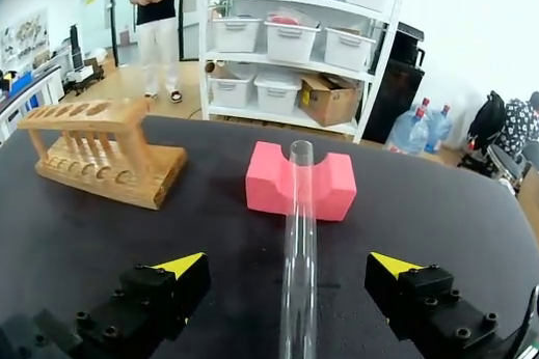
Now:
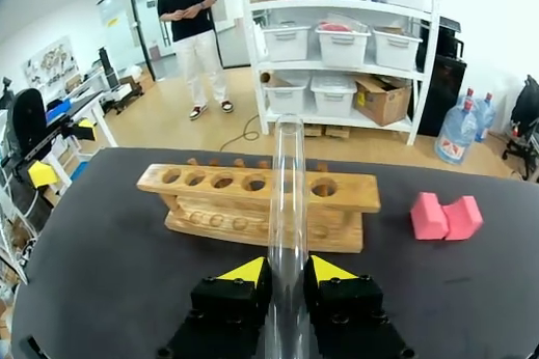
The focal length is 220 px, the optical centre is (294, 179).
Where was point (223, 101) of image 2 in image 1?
[173, 91]
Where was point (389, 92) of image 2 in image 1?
[334, 92]
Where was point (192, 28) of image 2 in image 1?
[156, 14]
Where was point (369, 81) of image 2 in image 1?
[316, 80]
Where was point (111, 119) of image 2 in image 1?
[70, 100]
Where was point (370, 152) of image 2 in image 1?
hidden
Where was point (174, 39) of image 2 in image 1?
[138, 23]
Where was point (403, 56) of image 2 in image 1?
[353, 56]
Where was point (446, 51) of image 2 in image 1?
[404, 58]
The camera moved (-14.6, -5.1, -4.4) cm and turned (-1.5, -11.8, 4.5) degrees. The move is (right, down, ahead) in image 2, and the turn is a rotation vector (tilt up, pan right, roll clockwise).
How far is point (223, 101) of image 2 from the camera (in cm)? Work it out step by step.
Same point in image 1: (173, 91)
Lens distortion: too large to triangulate
Estimated depth: about 200.3 cm
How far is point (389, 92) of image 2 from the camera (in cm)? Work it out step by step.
Same point in image 1: (334, 92)
Lens distortion: too large to triangulate
Estimated depth: about 122.9 cm
